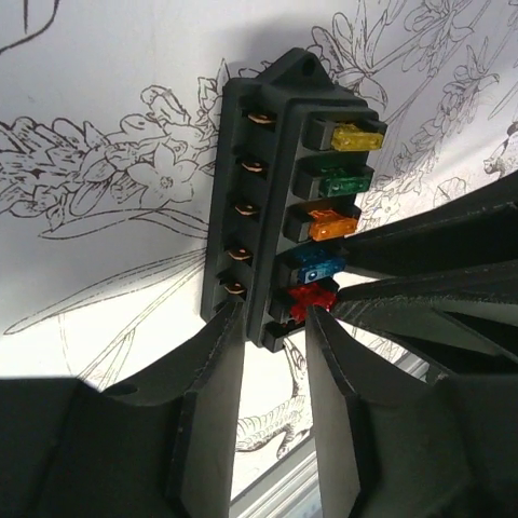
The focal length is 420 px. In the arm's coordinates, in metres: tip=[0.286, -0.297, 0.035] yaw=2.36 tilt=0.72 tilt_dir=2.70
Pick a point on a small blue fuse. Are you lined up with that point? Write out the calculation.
Small blue fuse: at (319, 263)
Where the gripper would land if it went straight down: (261, 311)
Error right in the image: about 0.018 m
Error up in the image: about 0.017 m
Image right, in the arm's axes = (cos(yaw), sin(yaw)) = (cos(2.36), sin(2.36)) = (-0.710, 0.704)
Image up, in the arm's axes = (-sin(yaw), cos(yaw)) = (-0.704, -0.710)
Move = error right * image right + error up * image up = 0.018 * (-0.710, 0.704) + 0.017 * (-0.704, -0.710) = (-0.025, 0.001) m
New position = tip + move = (0.286, -0.297) + (-0.025, 0.001) = (0.261, -0.296) m
Distance to move = sqrt((-0.025)^2 + 0.001^2) = 0.025 m
Lined up (within 0.02 m)? 0.025 >= 0.02, so no
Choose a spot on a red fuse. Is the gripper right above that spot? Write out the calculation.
Red fuse: at (311, 294)
Where the gripper would land if it went straight down: (261, 311)
Error right in the image: about 0.016 m
Error up in the image: about 0.004 m
Image right, in the arm's axes = (cos(yaw), sin(yaw)) = (cos(2.36), sin(2.36)) = (-0.710, 0.704)
Image up, in the arm's axes = (-sin(yaw), cos(yaw)) = (-0.704, -0.710)
Move = error right * image right + error up * image up = 0.016 * (-0.710, 0.704) + 0.004 * (-0.704, -0.710) = (-0.014, 0.008) m
New position = tip + move = (0.286, -0.297) + (-0.014, 0.008) = (0.272, -0.289) m
Distance to move = sqrt((-0.014)^2 + 0.008^2) = 0.016 m
Lined up (within 0.02 m)? 0.016 < 0.02, so yes
